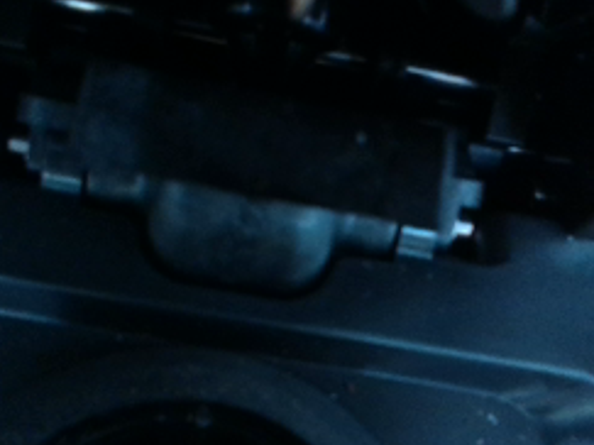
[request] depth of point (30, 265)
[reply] roughly 8.4 cm
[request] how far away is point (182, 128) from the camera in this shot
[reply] roughly 6.1 cm
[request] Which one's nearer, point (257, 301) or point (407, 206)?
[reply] point (407, 206)
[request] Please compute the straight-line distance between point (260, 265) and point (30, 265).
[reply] roughly 2.6 cm
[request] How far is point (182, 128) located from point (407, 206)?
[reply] roughly 1.9 cm
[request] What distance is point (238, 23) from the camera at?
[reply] roughly 8.7 cm
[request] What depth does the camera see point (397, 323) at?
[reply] roughly 8.9 cm
